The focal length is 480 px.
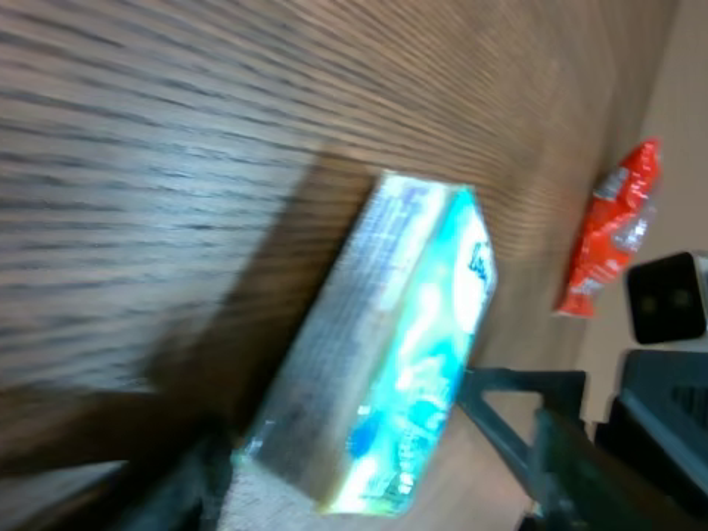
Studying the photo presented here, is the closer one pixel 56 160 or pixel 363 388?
pixel 56 160

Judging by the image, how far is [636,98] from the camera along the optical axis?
0.470m

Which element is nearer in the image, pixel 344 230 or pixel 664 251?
pixel 344 230

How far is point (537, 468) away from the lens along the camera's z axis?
3.59 inches

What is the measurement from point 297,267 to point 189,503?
0.050 m

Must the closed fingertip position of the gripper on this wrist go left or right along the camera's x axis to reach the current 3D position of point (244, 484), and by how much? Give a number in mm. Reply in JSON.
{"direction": "left", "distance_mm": 30}

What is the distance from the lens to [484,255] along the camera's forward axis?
0.408 feet

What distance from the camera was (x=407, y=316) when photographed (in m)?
0.100

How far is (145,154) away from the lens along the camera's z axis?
7.2 centimetres

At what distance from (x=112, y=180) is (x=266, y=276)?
0.122 ft

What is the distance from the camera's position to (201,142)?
8.0 centimetres

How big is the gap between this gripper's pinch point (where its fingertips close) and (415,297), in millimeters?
29

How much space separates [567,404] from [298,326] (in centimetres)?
18.1

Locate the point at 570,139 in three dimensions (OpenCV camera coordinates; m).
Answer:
(0.131, -0.076, 0.282)

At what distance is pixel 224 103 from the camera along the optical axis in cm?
8.1

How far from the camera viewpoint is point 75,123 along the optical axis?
6.4 centimetres

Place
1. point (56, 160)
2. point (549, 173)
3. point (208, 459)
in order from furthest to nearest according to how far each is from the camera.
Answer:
1. point (549, 173)
2. point (208, 459)
3. point (56, 160)

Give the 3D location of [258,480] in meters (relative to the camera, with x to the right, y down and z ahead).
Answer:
(-0.023, 0.051, 0.115)

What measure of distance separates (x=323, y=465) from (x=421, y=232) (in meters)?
0.052

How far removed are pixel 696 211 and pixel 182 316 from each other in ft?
2.135

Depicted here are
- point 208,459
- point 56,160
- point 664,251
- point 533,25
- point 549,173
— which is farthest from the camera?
point 664,251

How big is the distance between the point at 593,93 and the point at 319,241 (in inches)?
10.72

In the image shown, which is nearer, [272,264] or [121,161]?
[121,161]

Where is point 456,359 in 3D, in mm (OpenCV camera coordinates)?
(26, 24, 120)

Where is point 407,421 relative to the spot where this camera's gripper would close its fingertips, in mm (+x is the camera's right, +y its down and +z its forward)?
(7, 1, 11)

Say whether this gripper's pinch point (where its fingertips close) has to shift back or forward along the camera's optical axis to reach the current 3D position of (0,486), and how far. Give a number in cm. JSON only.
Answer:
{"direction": "back", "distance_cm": 2.7}

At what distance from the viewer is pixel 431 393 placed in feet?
0.371
